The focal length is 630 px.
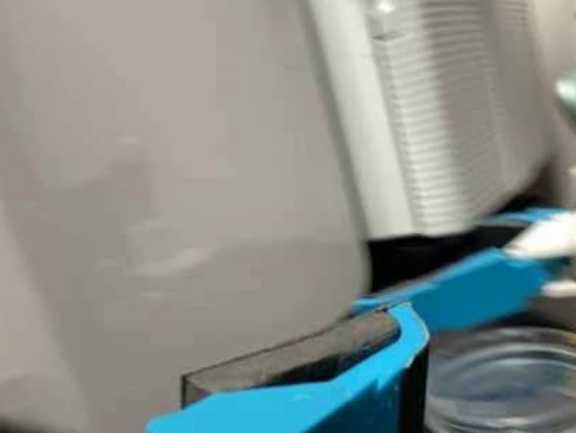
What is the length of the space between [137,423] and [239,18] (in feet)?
0.812

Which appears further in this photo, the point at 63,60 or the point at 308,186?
the point at 308,186

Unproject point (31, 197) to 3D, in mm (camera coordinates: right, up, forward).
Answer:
(-115, 8, 291)

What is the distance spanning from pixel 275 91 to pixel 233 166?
0.224ft

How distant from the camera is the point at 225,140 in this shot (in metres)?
0.385

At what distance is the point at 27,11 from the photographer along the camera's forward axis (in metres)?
0.302

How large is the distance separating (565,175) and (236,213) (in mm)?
590

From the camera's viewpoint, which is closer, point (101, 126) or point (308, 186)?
point (101, 126)

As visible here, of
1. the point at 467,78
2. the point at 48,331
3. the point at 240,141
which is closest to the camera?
the point at 48,331

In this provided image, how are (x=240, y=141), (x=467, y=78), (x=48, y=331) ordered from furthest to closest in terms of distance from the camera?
(x=467, y=78)
(x=240, y=141)
(x=48, y=331)

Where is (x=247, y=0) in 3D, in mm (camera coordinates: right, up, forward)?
(-25, 137, 410)

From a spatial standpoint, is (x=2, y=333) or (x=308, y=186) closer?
(x=2, y=333)

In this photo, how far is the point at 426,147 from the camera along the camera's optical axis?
482mm

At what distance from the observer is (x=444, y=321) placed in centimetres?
34.9

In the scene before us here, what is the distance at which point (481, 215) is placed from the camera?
1.704 feet

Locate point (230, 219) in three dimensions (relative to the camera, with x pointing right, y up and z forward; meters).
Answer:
(-0.035, -0.002, 0.384)

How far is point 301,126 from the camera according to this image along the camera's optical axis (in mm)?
443

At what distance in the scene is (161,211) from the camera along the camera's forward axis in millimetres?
345

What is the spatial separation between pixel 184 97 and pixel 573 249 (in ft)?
0.747

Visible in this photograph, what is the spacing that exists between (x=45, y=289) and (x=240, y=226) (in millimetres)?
129

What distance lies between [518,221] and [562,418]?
0.663 feet

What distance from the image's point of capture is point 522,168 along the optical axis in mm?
637

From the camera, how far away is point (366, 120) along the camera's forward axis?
0.494 m
